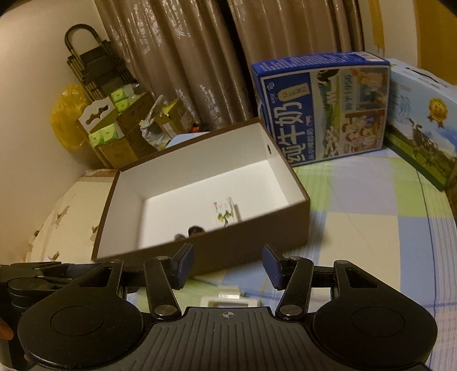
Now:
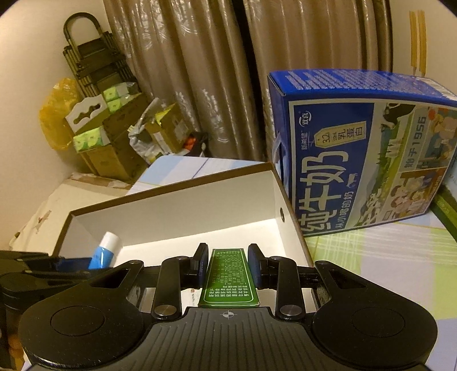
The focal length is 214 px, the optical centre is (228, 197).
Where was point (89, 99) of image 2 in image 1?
[98, 102]
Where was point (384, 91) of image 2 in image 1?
[315, 65]
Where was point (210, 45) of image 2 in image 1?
[203, 45]
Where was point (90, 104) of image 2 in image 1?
[99, 106]
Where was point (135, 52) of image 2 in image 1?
[134, 57]
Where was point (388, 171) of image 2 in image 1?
[333, 113]
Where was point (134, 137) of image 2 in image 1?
[145, 129]
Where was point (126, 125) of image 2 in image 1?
[137, 119]
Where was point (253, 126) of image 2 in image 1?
[248, 112]
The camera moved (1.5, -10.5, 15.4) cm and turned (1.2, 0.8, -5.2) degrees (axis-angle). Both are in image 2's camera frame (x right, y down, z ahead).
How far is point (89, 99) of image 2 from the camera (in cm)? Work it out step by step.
In image 1: (98, 102)
Lens distortion: too large to triangulate
Depth ≈ 107.9 cm
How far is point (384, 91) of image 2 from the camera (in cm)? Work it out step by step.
In image 1: (315, 65)
Lens distortion: too large to triangulate
Depth ≈ 14.5 cm
